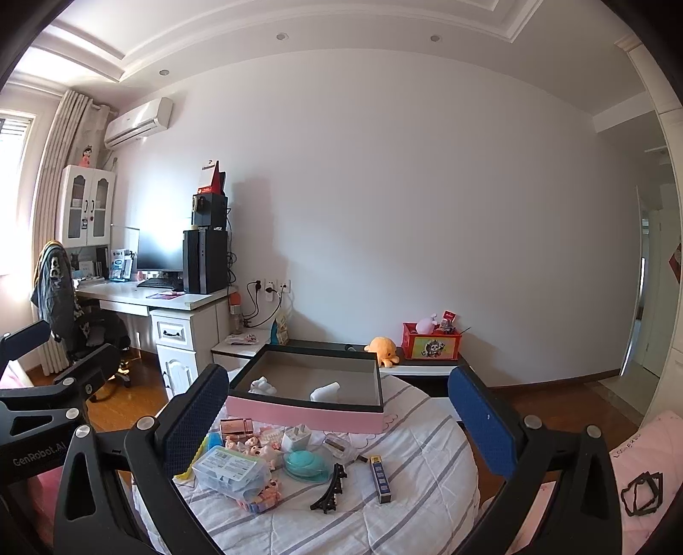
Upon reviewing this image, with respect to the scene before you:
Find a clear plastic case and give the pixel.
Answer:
(233, 472)

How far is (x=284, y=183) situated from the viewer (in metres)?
1.561

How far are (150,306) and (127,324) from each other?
3.924ft

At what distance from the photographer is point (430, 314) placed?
1.602 meters

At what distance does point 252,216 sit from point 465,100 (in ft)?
5.751

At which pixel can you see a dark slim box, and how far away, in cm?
(381, 478), 27.9 cm

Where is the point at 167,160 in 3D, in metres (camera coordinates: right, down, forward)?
(-1.355, -1.061, 1.594)

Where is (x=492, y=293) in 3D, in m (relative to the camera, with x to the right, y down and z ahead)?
(1.046, 0.006, 1.550)

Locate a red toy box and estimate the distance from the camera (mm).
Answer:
(431, 344), 1419 mm

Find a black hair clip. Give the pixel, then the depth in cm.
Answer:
[331, 491], 26.5 cm

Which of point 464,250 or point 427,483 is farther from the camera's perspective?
point 464,250

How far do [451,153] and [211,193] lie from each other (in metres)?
1.530

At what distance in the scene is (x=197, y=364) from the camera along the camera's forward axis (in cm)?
120.6

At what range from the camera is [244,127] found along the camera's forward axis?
152.2 centimetres

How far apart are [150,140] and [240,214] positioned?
1280 mm

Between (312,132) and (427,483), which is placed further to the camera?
(312,132)

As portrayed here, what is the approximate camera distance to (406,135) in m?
1.457

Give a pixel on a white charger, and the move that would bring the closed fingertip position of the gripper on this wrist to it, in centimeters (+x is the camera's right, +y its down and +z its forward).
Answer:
(297, 438), offset (-5.7, 17.0, 20.2)

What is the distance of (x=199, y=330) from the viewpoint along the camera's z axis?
1.242m

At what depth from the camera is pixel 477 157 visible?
143.3 centimetres

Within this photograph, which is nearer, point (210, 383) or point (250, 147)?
point (210, 383)

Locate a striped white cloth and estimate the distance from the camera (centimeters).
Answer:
(427,453), 34.2 centimeters

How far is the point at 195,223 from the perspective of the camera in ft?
4.397
